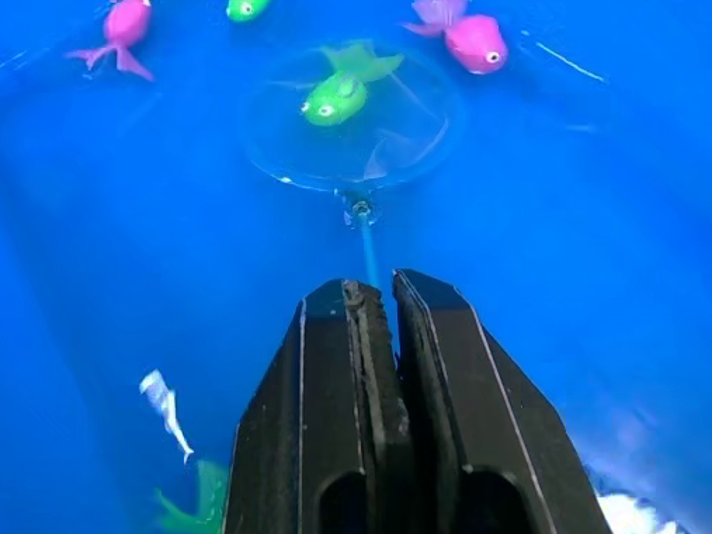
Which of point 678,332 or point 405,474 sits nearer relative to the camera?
point 405,474

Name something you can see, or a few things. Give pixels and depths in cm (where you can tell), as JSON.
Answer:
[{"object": "net", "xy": [350, 132]}, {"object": "green fish", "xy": [337, 92], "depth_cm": 16.6}]

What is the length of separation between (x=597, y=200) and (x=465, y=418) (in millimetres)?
121

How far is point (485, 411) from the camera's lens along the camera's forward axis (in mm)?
62

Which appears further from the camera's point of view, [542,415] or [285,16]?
[285,16]

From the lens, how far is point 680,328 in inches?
5.63

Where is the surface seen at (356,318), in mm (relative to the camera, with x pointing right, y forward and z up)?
(0, 76, -7)

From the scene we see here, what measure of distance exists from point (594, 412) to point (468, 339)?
84 millimetres

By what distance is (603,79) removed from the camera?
0.171 meters

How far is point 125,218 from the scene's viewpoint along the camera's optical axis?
17.2cm

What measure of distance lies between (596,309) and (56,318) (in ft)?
0.481

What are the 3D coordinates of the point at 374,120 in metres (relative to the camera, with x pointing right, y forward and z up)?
(0.006, 0.171, 0.046)

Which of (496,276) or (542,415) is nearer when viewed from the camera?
(542,415)

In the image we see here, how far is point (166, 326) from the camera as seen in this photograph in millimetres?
148

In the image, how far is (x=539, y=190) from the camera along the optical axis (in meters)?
0.165

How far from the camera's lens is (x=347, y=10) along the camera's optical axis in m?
0.199

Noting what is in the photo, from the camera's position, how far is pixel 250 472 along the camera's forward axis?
0.058 m

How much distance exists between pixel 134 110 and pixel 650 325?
0.178m
